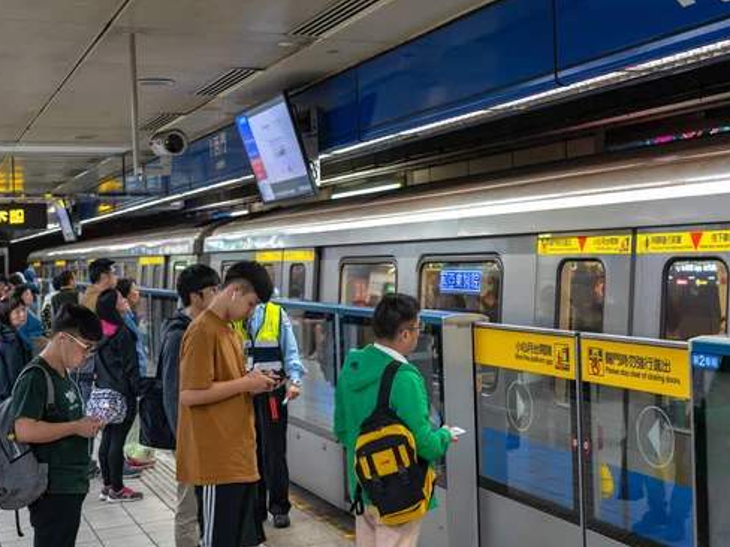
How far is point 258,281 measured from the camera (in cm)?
413

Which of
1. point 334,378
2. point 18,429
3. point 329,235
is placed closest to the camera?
point 18,429

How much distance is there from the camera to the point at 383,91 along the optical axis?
740 centimetres

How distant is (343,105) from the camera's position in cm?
812

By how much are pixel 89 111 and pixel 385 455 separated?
7428 mm

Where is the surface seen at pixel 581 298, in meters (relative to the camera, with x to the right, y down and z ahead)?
(1.17, 0.13, 5.08)

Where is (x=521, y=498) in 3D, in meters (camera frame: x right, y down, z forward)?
(0.81, 1.17, 4.90)

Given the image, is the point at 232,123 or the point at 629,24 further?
the point at 232,123

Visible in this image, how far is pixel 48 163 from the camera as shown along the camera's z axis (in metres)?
14.3

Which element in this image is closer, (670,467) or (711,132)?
(670,467)

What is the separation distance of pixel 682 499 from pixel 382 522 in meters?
1.32

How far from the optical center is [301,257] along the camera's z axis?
8.98m

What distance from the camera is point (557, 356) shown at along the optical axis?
4502mm

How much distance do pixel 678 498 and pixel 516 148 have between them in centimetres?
663

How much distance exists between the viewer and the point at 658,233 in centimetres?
456

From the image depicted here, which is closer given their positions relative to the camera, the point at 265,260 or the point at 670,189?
the point at 670,189

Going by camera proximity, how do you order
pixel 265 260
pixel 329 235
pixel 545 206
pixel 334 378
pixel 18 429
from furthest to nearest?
pixel 265 260, pixel 329 235, pixel 334 378, pixel 545 206, pixel 18 429

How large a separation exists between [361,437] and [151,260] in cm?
1164

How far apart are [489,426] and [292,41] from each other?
3.39m

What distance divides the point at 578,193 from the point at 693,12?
120cm

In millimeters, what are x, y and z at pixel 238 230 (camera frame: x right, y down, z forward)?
(-1485, -501, 10993)

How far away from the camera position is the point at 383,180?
1341cm

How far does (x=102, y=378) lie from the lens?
22.0 ft
